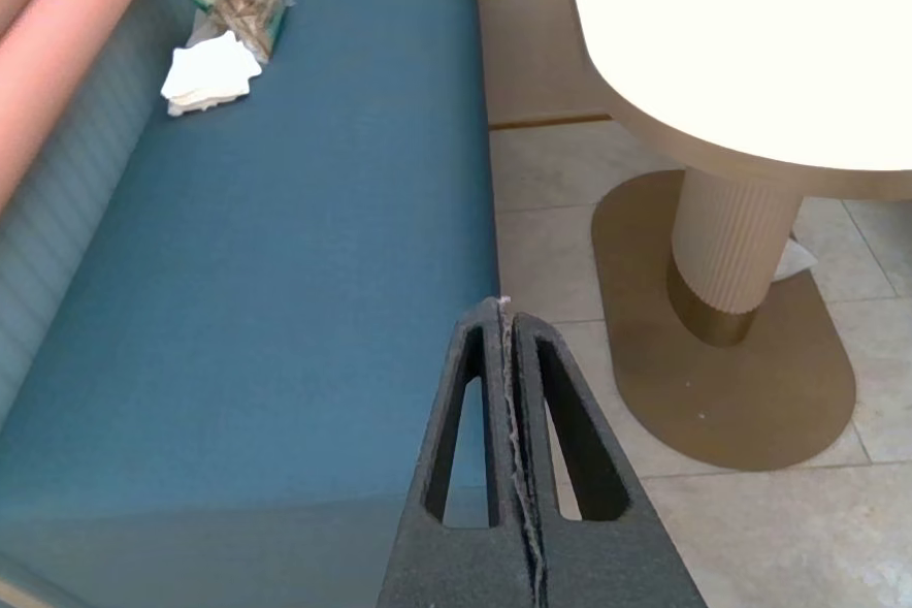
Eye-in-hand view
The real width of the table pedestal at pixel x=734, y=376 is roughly 412 mm.
